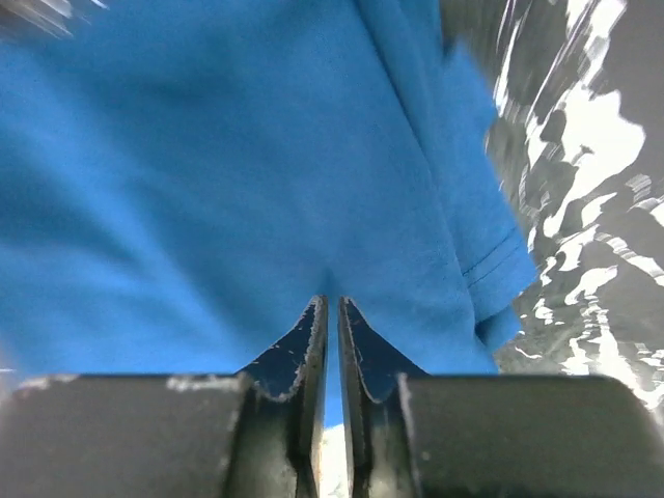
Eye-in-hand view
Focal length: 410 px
Projected onto the approach axis, the distance from the fingertips to the blue cloth located at column 218, row 163 comes to 48 millimetres.
I need to move sideways to line up with the blue cloth located at column 218, row 163, and the move is 44 millimetres to the left.
